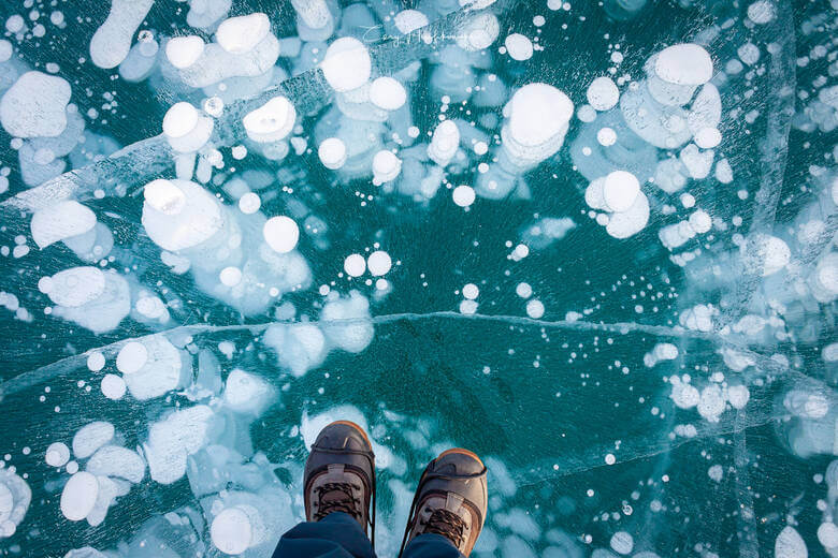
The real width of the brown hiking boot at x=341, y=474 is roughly 0.123 m.
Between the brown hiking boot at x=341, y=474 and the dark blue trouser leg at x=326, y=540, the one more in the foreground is the dark blue trouser leg.
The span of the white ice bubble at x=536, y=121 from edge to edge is 0.127 m.
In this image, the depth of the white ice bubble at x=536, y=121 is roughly 1.092 m.
